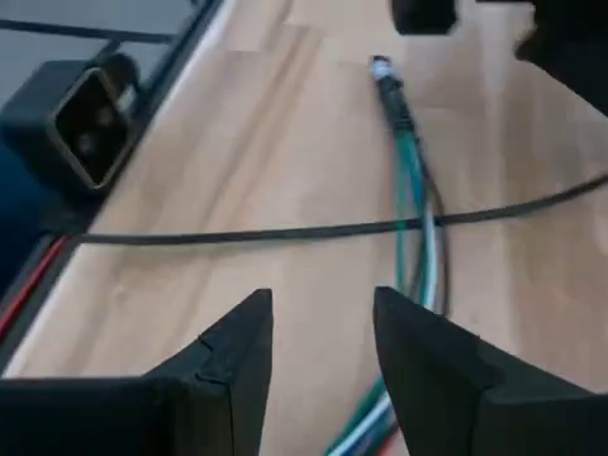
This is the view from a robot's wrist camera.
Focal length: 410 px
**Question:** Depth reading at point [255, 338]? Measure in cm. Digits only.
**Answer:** 7.4

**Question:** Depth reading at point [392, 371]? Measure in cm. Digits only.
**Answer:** 9.1

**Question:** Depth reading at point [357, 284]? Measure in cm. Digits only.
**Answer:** 17.4

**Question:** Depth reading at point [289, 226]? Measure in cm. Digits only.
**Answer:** 19.1

